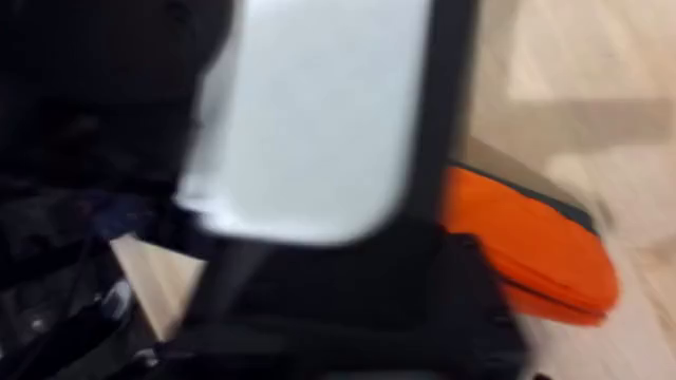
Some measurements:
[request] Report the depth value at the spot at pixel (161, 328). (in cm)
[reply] Around 43.6 centimeters.
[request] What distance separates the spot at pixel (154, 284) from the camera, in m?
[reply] The spot at pixel (154, 284) sits about 0.428 meters away.
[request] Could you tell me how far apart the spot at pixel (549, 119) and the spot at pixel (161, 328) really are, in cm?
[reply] 44.2 centimeters
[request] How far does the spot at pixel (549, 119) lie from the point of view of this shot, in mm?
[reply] Roughly 280 millimeters from the viewpoint.
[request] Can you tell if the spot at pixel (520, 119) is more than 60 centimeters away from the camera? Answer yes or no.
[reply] No.
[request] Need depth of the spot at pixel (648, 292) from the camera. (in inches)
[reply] About 11.0 inches from the camera.
